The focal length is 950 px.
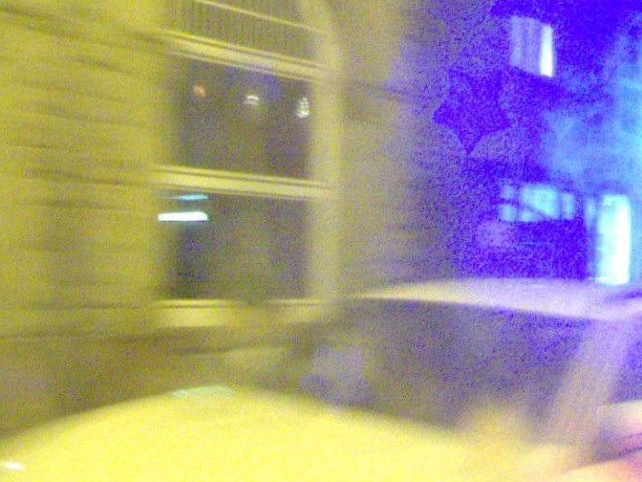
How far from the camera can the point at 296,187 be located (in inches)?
303

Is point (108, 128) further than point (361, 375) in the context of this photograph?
Yes

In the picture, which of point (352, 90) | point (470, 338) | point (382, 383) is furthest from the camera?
point (352, 90)

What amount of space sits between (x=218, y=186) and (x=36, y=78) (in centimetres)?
183

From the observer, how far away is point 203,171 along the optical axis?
6996 mm

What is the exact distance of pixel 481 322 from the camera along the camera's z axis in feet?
13.2

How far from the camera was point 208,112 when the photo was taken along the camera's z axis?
972cm

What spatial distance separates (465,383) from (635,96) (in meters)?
16.9

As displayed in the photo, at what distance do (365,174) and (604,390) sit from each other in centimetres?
413

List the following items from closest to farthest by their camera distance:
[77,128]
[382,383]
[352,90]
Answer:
[382,383], [77,128], [352,90]

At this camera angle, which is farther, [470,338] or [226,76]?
[226,76]

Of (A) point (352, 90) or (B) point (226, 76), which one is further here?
(B) point (226, 76)

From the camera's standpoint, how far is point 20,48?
5561 millimetres

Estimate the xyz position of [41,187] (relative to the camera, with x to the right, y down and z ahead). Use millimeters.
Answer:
(-1696, -310, 5616)

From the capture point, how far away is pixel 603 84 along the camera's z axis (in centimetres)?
2004

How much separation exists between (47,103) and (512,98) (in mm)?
13696

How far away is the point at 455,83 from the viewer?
1751cm

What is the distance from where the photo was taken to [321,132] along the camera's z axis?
26.0 ft

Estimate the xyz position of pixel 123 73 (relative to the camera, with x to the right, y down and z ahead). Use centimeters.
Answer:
(-129, -105, 611)

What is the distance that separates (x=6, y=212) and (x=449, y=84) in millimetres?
12999

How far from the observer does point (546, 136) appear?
19112mm

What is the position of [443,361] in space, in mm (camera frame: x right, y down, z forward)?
(546, 526, 4373)

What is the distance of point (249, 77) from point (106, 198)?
10.8ft
